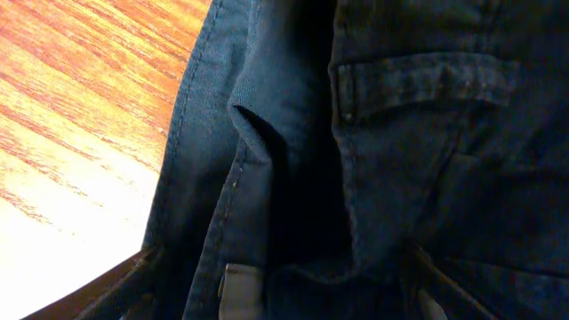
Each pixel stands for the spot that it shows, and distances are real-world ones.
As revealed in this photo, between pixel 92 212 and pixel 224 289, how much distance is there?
0.193 feet

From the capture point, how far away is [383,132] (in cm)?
9.7

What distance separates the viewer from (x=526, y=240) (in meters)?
0.100

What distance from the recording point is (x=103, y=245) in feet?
0.346

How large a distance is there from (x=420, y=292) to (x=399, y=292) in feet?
0.076

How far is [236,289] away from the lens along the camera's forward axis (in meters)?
0.085

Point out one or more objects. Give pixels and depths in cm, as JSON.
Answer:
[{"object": "pocket", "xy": [418, 81], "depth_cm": 9.7}]

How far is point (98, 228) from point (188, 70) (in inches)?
2.61

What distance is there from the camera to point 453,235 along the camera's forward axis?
3.99 inches

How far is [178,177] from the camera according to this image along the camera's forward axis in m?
0.101

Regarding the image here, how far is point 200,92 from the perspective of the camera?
10.2 cm

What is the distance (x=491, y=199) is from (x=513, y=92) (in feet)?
0.132

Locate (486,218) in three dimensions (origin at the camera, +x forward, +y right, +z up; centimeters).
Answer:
(10.2, 7.3, -2.1)

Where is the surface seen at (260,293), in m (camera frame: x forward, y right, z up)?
(0.086, -0.006, -0.040)

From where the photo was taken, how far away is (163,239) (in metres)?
0.098
